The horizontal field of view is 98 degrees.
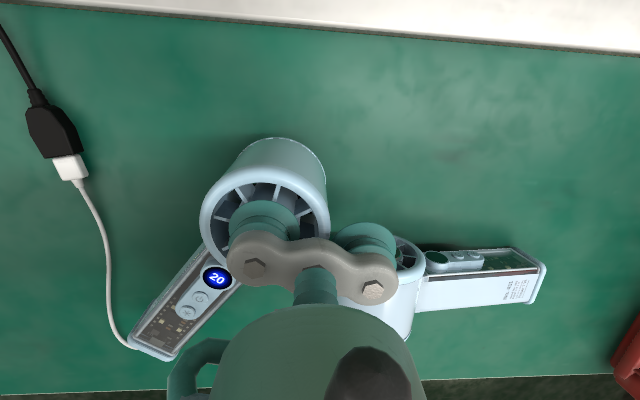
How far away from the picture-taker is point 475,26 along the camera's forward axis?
0.175m

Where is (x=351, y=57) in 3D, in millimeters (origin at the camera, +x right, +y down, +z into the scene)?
(21, -93, 182)

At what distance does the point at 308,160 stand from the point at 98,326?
243mm

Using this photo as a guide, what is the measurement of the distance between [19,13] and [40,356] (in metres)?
0.272

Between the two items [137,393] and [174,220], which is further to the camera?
[137,393]

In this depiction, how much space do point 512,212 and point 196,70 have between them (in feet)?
0.863

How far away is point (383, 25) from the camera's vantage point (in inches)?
6.72

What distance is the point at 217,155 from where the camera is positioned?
197 mm

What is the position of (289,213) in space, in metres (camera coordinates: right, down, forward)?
(-0.014, 0.006, 0.125)

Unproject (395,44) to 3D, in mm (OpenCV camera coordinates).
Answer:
(49, -101, 181)

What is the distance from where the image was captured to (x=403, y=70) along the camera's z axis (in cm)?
18.7

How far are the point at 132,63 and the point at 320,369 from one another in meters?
0.205

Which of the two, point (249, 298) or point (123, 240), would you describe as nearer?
point (123, 240)

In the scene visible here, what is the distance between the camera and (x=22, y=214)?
0.201 m

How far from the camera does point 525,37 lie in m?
0.179

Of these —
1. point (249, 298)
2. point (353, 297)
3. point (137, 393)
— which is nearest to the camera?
point (353, 297)

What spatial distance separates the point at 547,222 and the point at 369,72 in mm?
200

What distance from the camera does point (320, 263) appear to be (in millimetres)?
108

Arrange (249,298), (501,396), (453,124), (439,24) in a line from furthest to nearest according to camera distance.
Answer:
(501,396), (249,298), (453,124), (439,24)

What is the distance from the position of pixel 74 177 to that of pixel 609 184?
406 millimetres

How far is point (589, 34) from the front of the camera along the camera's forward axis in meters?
0.182

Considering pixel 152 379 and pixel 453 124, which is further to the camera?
pixel 152 379

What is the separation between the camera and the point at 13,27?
0.162 m
